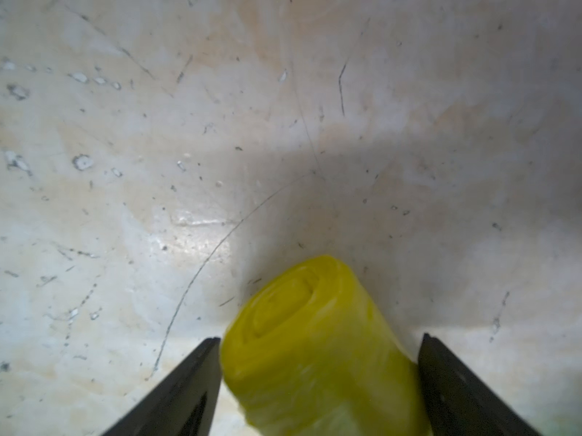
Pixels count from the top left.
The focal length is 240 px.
Is the point at (104, 347) nearer to the point the photo was taken from than the point at (443, 113)? (Y/N)
N
The point at (393, 175) from the point at (546, 58), distance, in m?
approx. 0.065 meters
The point at (443, 113) to the point at (431, 180), how far, in m?
approx. 0.024 meters
Distance of the point at (235, 181) relative to the point at (104, 347), in m?
approx. 0.098 meters
Could you estimate how far the point at (546, 58) is from the camera, in m?
approx. 0.077 meters
Along the viewing direction, how far away is the point at (393, 175), in m?
approx. 0.093 meters
Under 0.17 meters from the camera, the point at (431, 180)? (Y/N)
Y
Estimate the camera's range to the point at (122, 22). Measure in m.
approx. 0.084 meters
